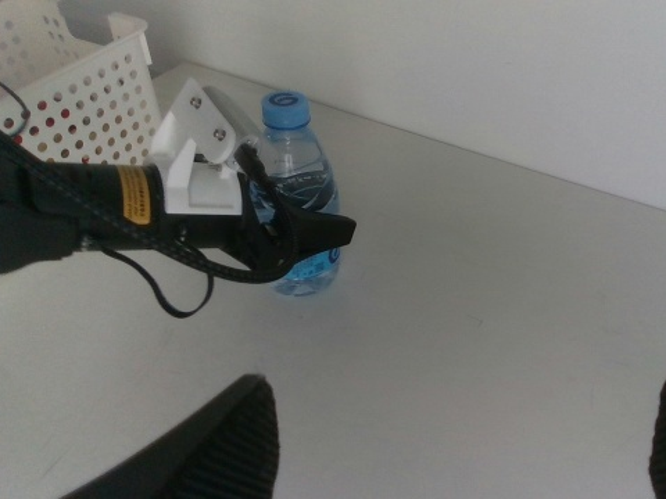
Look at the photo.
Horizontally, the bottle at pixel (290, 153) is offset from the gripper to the left.
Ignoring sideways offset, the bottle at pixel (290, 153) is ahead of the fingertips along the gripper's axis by 0.346 m.
